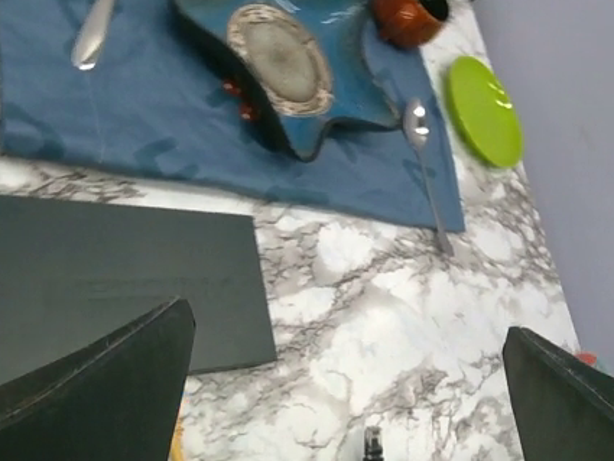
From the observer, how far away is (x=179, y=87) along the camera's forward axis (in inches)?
16.12

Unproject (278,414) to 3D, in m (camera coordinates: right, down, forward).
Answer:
(-0.019, 0.124, 0.377)

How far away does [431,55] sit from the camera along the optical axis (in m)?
0.679

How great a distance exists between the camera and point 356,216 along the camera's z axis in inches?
19.53

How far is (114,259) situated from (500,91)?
58.4cm

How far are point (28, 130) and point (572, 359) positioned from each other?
29.9 centimetres

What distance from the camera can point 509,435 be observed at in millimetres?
533

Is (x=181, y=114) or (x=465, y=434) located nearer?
(x=181, y=114)

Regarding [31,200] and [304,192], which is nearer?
[31,200]

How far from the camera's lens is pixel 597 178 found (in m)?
0.720

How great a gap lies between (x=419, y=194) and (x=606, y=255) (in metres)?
0.333

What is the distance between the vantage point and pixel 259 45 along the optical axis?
0.475m

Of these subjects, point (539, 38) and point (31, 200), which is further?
point (539, 38)

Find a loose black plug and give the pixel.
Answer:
(372,453)

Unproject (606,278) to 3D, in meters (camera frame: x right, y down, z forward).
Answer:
(0.397, 0.062, 0.709)

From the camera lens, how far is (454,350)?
52.2cm

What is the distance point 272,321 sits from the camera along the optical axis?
1.316 feet

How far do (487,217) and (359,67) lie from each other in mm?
246
